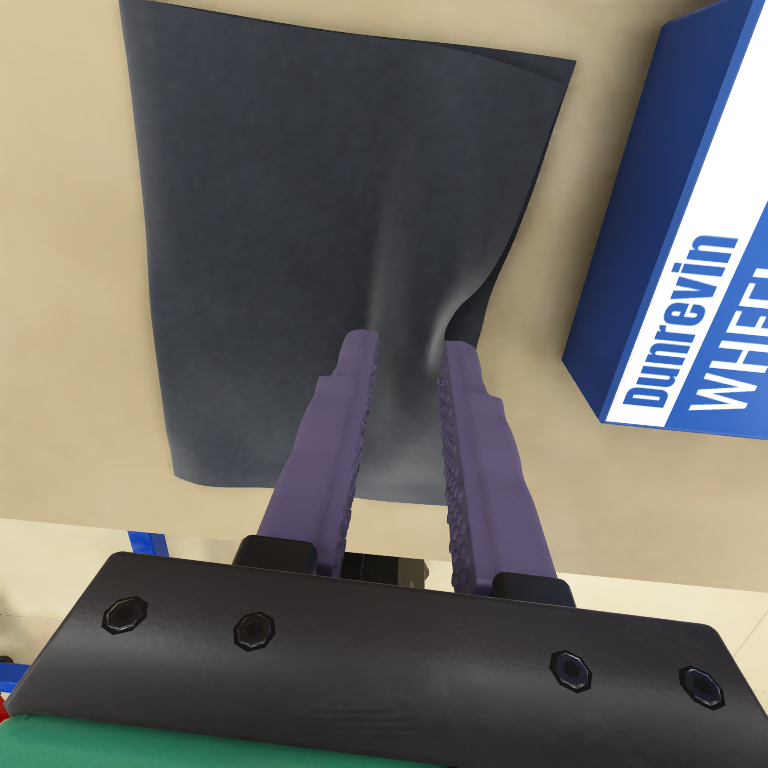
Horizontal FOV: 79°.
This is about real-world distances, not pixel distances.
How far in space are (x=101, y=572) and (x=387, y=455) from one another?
0.17 metres

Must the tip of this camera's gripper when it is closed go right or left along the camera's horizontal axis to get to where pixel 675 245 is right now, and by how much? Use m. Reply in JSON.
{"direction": "right", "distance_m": 0.073}

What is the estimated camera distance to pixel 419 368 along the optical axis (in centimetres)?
18.4

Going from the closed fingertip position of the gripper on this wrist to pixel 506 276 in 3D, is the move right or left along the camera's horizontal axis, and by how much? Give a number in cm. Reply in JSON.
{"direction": "right", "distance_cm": 4.1}

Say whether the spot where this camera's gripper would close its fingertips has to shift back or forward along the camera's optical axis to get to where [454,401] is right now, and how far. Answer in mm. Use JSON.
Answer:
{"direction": "back", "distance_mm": 41}

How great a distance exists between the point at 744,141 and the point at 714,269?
33 mm

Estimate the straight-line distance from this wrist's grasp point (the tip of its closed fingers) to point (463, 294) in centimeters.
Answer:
3.6

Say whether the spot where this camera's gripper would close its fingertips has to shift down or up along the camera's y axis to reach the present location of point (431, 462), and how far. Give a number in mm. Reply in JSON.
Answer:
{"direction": "down", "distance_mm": 48}

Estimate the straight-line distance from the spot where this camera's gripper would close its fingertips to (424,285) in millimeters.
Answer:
27

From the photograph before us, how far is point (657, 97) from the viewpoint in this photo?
144 millimetres

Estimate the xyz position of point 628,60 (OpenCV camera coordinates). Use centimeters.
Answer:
(8.0, -10.6, 15.2)

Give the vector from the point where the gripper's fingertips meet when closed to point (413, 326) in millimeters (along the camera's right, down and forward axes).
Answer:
(2, -12, 9)

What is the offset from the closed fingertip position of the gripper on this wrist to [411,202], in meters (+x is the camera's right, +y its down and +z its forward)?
(0.001, -0.055, -0.002)

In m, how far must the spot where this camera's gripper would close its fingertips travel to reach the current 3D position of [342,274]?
0.05

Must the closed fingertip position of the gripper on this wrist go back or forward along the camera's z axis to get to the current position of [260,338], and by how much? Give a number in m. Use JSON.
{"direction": "forward", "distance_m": 0.038}

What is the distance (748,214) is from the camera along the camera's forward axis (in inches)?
4.95

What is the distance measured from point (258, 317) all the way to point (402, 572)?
1.739ft

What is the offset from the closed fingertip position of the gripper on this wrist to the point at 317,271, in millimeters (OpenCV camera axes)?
(-36, -36, 22)

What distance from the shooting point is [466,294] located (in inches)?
7.23

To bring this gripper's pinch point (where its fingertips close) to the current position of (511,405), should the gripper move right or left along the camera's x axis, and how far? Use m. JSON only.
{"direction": "right", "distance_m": 0.051}
